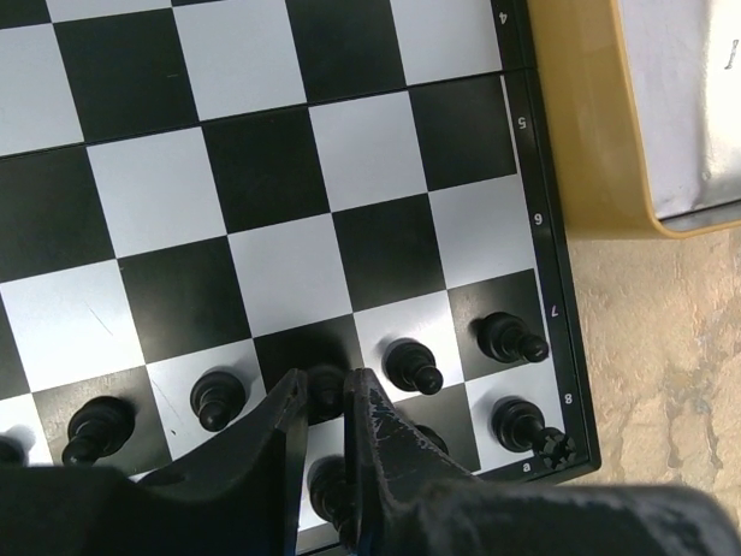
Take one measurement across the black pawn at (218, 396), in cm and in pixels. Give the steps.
True size ≈ 1.5 cm
Opposite edges: (197, 415), (239, 379)
Size in pixels = sqrt((239 - 197)^2 + (415 - 379)^2) = 55 px
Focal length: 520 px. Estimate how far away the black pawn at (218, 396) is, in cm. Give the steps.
Depth = focal length * true size / size in pixels = 520 * 1.5 / 55 = 14.2 cm
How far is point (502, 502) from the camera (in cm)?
3.3
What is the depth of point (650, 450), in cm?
20.7
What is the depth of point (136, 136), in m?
0.14
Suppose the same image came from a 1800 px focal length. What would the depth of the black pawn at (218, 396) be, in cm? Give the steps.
Depth = focal length * true size / size in pixels = 1800 * 1.5 / 55 = 49.1 cm
